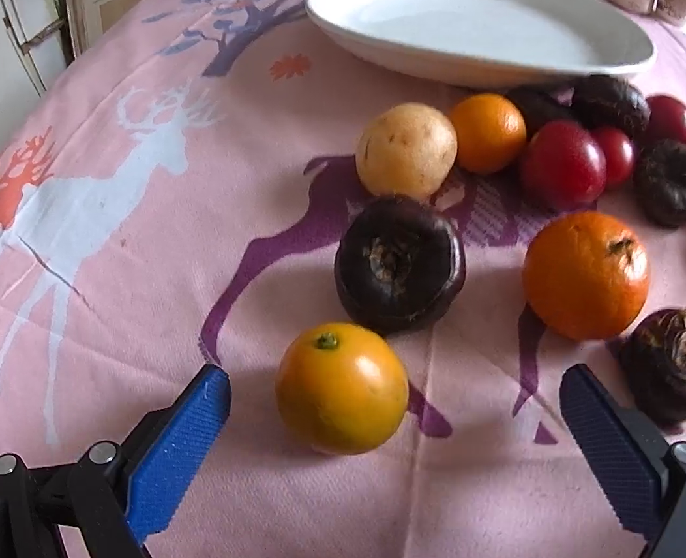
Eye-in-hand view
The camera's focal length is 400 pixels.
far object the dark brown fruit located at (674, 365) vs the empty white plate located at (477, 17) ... the empty white plate
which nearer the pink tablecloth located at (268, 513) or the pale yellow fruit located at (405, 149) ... the pink tablecloth
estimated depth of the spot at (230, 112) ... 22.3cm
